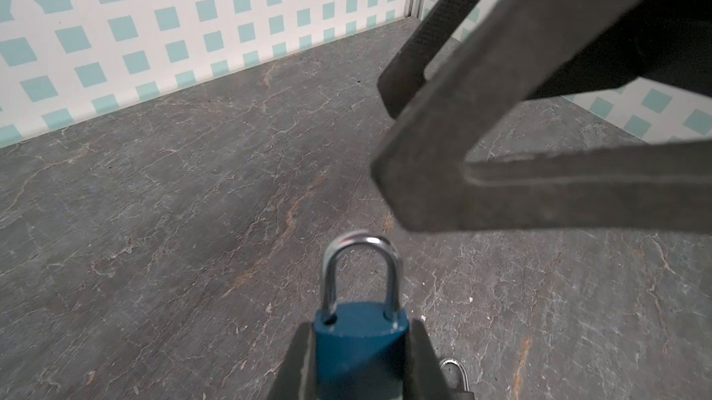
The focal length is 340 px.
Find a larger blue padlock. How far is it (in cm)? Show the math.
Position in the image: (361, 331)
Edge pixels: (315, 318), (407, 318)
Span in pixels = 407 - 315 = 92 px
Actual span ≈ 2.5 cm
Distance from the camera = focal length × actual span / span in pixels = 340 × 2.5 / 92 = 9.2 cm
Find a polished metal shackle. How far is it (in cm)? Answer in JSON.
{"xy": [395, 273], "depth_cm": 9.2}
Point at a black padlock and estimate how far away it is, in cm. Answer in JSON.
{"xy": [466, 398], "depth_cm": 26.8}
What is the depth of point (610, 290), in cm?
35.1
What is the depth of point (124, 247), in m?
0.351
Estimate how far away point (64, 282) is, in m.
0.322
